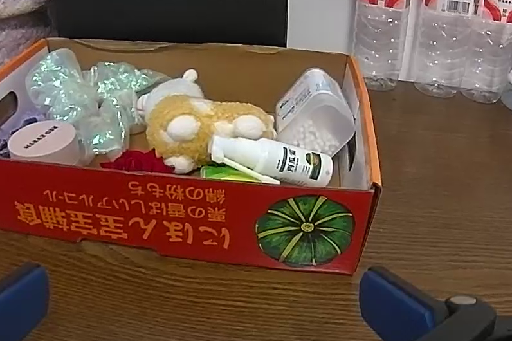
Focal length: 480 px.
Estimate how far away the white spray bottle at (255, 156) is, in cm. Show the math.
Actual size: about 9.7 cm
Opposite edges: (210, 144), (331, 177)
Size in pixels = sqrt((331 - 210)^2 + (177 - 144)^2) = 125 px
Depth = focal length * actual size / size in pixels = 480 * 9.7 / 125 = 37.2 cm
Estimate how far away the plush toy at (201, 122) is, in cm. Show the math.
Actual size: about 8.6 cm
Opposite edges: (150, 145), (249, 103)
Size in pixels = sqrt((249 - 150)^2 + (145 - 103)^2) = 108 px
Depth = focal length * actual size / size in pixels = 480 * 8.6 / 108 = 38.2 cm
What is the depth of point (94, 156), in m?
0.38
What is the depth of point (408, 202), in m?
0.36
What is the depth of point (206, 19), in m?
0.47
